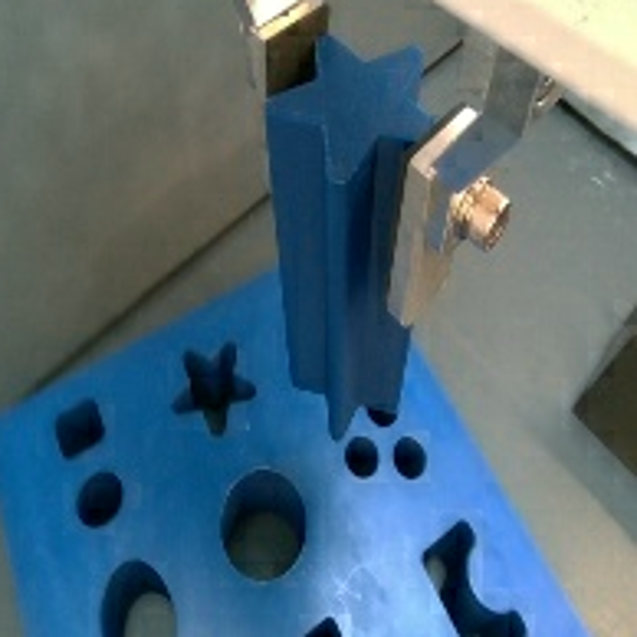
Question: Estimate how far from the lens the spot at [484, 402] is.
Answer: approximately 359mm

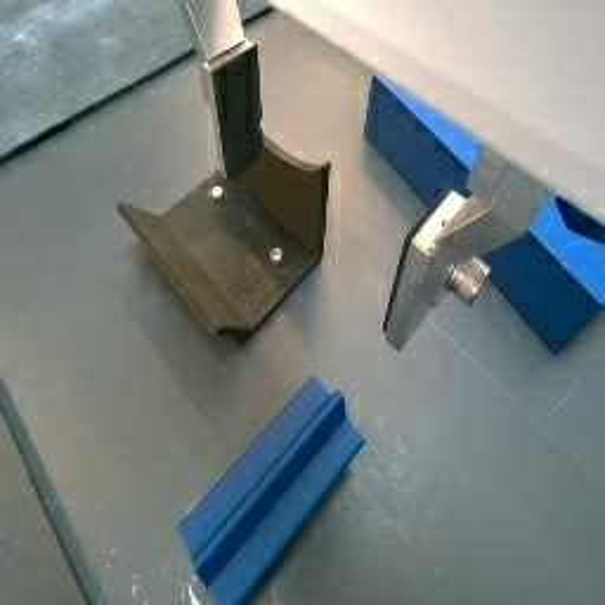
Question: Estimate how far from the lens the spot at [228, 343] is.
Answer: approximately 269mm

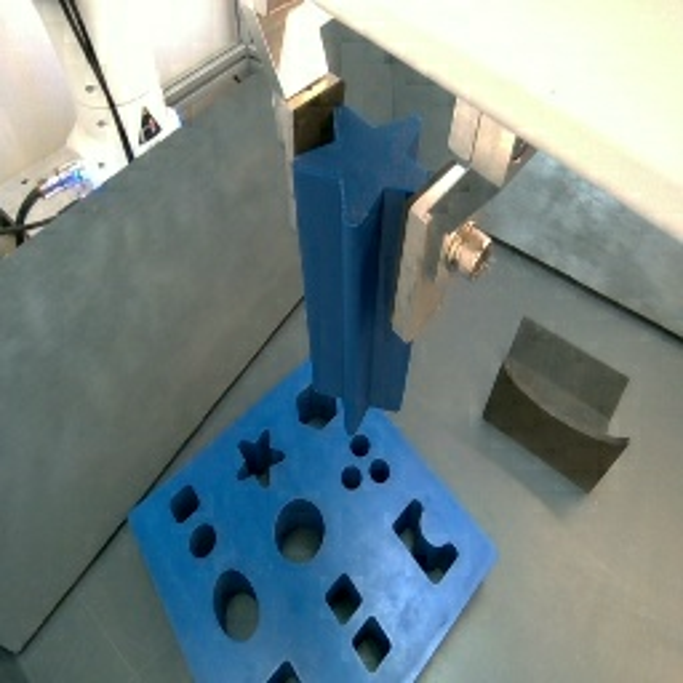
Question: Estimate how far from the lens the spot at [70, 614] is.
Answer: approximately 372mm

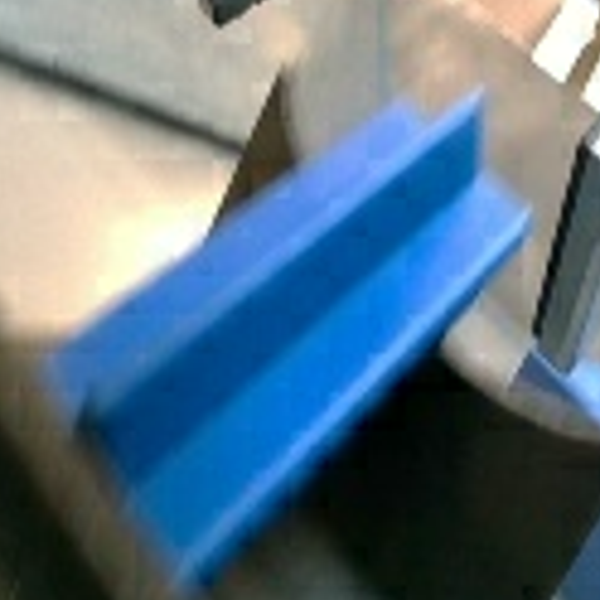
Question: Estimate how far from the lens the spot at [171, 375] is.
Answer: approximately 123mm

